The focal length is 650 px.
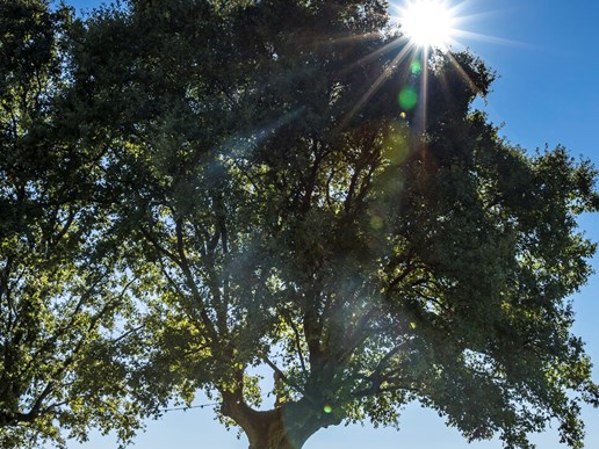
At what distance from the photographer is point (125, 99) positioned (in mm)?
18374

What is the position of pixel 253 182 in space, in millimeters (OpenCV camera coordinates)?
(-1239, -1144, 18596)

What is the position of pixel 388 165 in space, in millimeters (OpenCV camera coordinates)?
(2714, -1759, 19481)

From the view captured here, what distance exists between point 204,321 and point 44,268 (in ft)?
17.2

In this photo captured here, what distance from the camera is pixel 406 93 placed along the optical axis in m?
19.5

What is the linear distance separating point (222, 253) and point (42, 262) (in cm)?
562

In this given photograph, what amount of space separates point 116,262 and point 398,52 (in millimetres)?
12062

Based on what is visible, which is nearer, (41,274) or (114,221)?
(114,221)

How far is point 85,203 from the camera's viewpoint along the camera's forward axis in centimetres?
1961

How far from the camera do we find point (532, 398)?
60.8ft

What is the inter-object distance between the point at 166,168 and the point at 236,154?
1.88 meters

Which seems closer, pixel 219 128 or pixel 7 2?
pixel 219 128

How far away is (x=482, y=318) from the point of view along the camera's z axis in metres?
16.8

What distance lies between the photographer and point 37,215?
1881 centimetres

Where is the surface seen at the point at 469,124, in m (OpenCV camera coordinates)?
(5.44, -3.16, 20.45)

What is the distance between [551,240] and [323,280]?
7872 mm

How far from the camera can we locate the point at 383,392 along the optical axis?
21.7m

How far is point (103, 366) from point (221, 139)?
868cm

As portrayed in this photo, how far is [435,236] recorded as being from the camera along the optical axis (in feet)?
58.8

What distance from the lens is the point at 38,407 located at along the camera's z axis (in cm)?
2474
